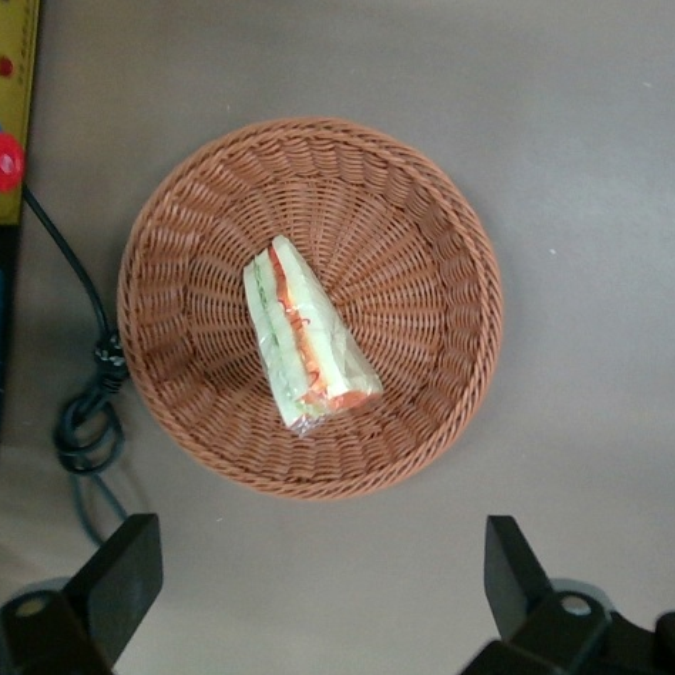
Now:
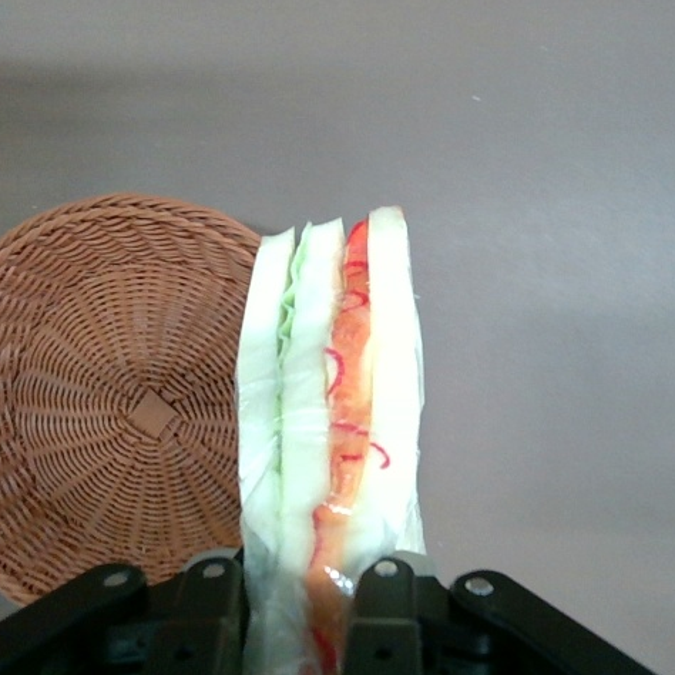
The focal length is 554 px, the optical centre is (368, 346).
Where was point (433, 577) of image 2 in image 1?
on the gripper
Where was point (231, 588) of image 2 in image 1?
on the gripper
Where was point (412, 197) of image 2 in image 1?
[569, 164]
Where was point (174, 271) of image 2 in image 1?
[351, 191]
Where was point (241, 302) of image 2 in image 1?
[407, 230]
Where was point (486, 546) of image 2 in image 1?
[559, 464]
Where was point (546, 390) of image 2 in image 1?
[640, 349]
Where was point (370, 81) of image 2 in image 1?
[558, 50]
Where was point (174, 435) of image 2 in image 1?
hidden
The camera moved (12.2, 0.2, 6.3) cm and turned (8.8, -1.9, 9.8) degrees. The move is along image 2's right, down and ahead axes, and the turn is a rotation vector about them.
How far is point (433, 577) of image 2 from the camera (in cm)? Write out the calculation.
In image 1: it moves with the camera, so can't triangulate
Estimated depth ~ 12.2 cm
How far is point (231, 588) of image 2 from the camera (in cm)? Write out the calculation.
In image 1: it moves with the camera, so can't triangulate
Estimated depth ~ 10.9 cm
